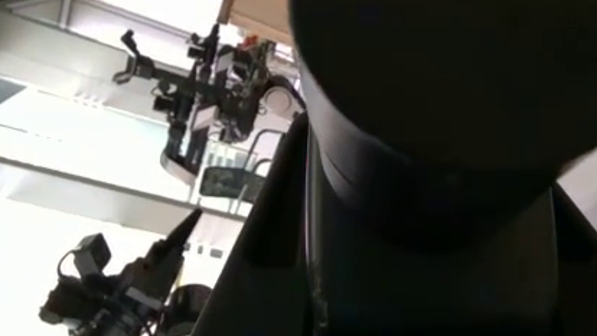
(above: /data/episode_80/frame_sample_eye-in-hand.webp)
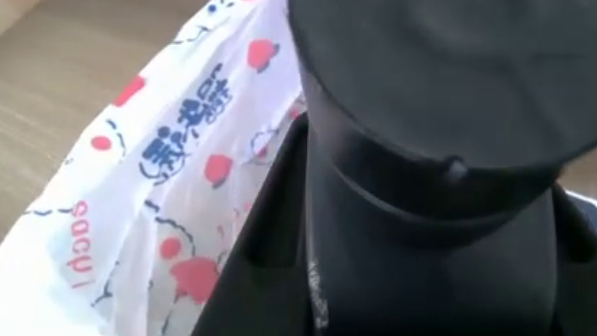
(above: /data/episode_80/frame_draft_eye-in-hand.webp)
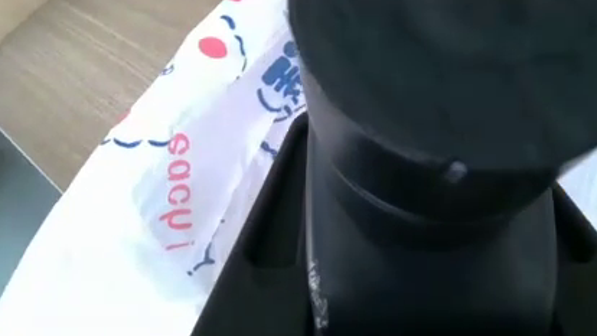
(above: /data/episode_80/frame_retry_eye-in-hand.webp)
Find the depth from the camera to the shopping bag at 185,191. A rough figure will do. 0.24m
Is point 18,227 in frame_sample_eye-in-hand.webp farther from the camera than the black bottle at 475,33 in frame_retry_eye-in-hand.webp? yes
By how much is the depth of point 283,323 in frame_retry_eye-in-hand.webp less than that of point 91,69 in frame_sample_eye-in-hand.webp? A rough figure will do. 3.65m
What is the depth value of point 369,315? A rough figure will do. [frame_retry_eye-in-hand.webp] 0.07m
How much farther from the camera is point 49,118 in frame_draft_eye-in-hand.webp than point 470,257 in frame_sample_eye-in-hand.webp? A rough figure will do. 0.45m
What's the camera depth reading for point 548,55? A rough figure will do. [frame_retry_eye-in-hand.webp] 0.04m
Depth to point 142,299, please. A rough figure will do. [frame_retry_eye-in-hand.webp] 0.21m
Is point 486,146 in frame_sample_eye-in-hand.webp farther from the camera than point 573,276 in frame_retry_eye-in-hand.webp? no
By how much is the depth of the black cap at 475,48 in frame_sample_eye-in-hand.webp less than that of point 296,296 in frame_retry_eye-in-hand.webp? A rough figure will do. 0.04m
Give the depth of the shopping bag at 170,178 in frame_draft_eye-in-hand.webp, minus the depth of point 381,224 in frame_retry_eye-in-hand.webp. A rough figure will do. 0.31m
